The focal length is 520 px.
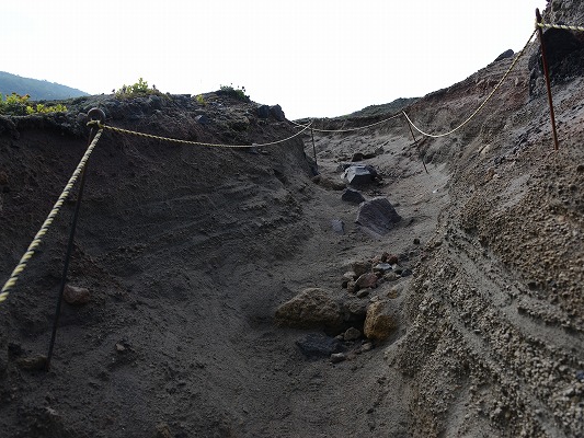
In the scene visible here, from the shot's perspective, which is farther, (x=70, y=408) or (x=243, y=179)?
(x=243, y=179)

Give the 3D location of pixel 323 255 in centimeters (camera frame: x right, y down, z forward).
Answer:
(39, 45, 647)

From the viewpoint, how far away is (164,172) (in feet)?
19.9

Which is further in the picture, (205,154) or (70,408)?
(205,154)

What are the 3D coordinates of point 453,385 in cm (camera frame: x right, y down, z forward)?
(98, 101, 315)

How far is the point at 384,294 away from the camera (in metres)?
4.89

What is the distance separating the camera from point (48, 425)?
3128mm

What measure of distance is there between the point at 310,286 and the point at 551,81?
10.8 ft

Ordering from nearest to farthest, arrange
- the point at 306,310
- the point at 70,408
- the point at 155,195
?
the point at 70,408
the point at 306,310
the point at 155,195

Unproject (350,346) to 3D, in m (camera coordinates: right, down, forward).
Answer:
(0.51, 1.12, 4.58)

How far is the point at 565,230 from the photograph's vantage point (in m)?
2.85

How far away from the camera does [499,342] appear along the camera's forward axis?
2945 millimetres

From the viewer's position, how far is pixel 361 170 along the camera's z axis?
10150 mm

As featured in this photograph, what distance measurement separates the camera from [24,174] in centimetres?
461

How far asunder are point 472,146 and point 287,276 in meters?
4.36

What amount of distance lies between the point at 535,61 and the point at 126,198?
489 cm

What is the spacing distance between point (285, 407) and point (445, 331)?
4.47ft

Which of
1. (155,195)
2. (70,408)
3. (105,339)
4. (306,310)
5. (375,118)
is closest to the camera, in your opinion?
(70,408)

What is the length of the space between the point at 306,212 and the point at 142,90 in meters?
2.88

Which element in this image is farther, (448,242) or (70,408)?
(448,242)

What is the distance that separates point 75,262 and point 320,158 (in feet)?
34.2

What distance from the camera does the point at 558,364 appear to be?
248cm

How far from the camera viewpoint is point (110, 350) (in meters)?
3.87
